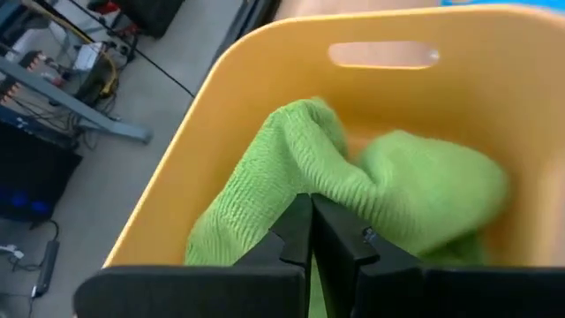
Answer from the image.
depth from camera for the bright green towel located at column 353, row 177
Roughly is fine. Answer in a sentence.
It's about 0.1 metres away.
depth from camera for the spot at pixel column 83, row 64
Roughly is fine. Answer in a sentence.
It's about 2.4 metres away.
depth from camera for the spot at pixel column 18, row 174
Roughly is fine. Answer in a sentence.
It's about 1.7 metres away.
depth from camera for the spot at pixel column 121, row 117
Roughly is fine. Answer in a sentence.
It's about 2.1 metres away.
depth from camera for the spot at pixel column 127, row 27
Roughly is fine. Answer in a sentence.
It's about 2.5 metres away.
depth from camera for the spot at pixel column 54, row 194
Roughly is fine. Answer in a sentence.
It's about 1.9 metres away.
